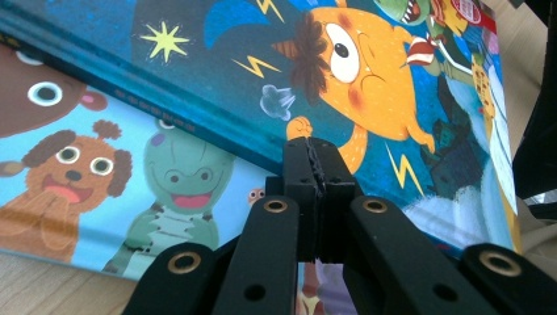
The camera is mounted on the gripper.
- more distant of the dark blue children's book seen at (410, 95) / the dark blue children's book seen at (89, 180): The dark blue children's book seen at (410, 95).
